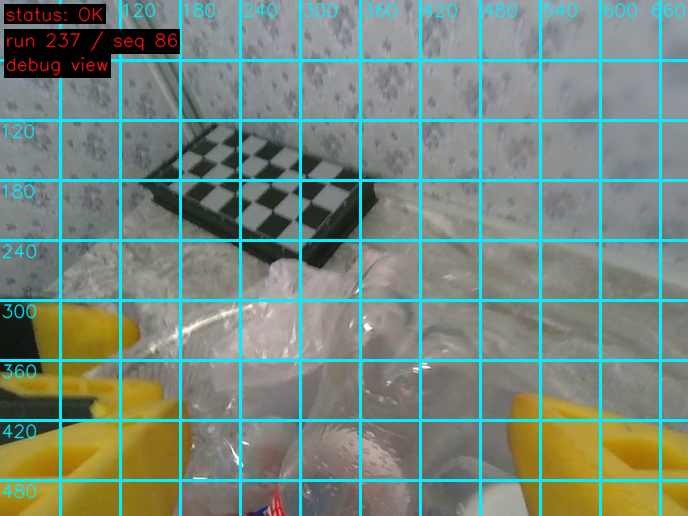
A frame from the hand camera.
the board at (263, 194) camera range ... 623 mm
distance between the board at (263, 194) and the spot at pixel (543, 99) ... 384 mm
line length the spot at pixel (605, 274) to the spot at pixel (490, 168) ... 190 mm
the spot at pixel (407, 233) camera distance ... 585 mm
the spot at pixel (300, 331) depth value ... 210 mm
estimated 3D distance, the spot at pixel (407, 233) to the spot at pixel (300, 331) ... 398 mm
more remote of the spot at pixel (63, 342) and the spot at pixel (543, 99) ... the spot at pixel (543, 99)
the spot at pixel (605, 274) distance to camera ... 497 mm
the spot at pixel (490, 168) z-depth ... 548 mm
